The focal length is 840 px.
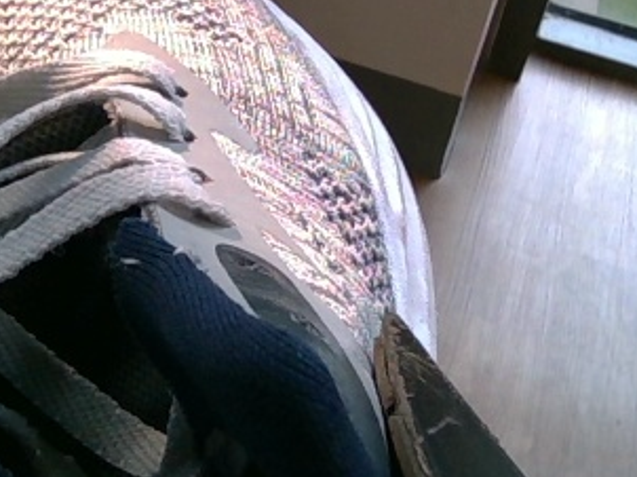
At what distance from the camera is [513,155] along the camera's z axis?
1029 millimetres

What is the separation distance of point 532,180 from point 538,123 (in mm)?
120

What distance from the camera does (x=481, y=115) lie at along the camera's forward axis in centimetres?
107.3

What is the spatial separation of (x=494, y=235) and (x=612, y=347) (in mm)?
166

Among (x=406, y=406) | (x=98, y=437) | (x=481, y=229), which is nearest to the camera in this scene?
(x=406, y=406)

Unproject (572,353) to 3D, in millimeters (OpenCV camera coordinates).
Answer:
(245, 109, 832)

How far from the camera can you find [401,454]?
0.08 m

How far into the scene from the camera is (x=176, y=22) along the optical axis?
0.502 ft

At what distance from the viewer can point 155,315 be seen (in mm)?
79

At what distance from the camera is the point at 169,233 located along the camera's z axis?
90mm

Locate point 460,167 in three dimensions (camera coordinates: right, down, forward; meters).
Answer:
(0.168, -0.085, 0.996)

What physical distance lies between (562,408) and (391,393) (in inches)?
29.50

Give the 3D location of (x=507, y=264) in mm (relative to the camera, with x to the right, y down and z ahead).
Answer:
(198, 26, 897)

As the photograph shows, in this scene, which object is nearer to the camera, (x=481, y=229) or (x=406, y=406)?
(x=406, y=406)

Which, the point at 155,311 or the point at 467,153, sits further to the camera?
the point at 467,153

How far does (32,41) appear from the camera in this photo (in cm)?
14.2

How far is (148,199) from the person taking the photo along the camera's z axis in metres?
0.10

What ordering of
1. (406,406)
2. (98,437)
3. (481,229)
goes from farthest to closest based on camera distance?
(481,229)
(98,437)
(406,406)

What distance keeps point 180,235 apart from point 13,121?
4.1cm

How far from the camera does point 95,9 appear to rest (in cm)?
15.0

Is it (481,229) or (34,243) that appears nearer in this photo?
(34,243)

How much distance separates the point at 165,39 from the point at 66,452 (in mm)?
76

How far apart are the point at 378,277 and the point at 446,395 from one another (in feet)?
0.15
